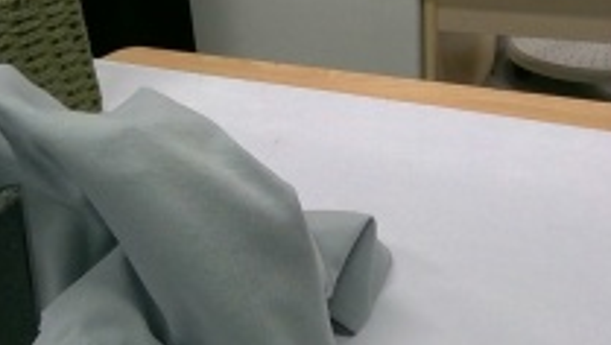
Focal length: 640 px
1. Where in the image can you see the garment?
column 106, row 282
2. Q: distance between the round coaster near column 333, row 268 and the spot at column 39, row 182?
Can't see any round coaster.
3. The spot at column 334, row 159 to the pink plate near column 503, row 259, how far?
Not in frame.
